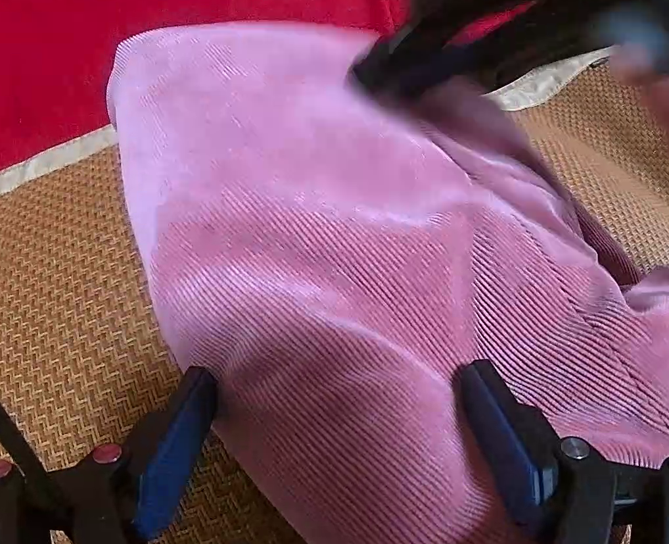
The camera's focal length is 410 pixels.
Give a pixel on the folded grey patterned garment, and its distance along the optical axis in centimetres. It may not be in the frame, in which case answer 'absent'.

absent

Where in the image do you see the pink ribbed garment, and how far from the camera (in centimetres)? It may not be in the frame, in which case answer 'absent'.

column 370, row 273, 12.1 cm

